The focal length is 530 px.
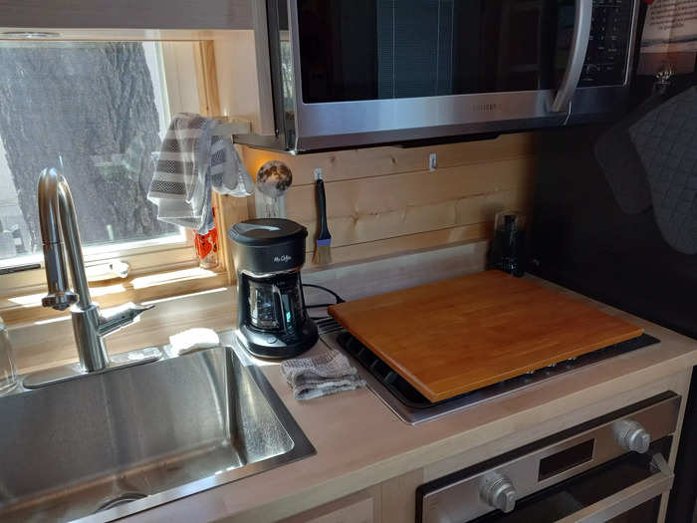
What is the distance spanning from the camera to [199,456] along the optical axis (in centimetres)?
106

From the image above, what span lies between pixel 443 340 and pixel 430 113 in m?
0.43

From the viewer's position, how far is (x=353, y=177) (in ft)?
4.17

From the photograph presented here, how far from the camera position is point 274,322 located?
3.42 ft

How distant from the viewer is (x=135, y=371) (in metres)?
1.04

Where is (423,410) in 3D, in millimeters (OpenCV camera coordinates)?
(123, 244, 865)

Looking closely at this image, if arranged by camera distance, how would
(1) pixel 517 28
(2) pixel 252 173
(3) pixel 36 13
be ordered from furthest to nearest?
1. (2) pixel 252 173
2. (1) pixel 517 28
3. (3) pixel 36 13

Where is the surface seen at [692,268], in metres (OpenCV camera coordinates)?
(0.68, 0.01, 1.04)

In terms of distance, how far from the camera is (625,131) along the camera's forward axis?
1121 mm

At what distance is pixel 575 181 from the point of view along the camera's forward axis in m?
1.27

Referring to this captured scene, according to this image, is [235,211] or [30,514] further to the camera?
[235,211]

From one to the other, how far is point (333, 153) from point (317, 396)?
581mm

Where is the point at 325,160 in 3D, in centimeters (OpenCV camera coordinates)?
(-5, -23, 123)

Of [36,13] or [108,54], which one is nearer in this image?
[36,13]

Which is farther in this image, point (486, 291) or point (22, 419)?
point (486, 291)

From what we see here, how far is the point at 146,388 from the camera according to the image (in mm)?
1057

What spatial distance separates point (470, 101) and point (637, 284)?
1.93ft

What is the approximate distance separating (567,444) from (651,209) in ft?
1.72

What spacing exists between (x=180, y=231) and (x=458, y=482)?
0.82 metres

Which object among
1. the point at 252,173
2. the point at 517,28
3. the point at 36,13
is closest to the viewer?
the point at 36,13

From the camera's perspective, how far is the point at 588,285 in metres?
1.29

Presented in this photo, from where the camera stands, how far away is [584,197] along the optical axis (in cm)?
125

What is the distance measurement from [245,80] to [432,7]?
0.34 m
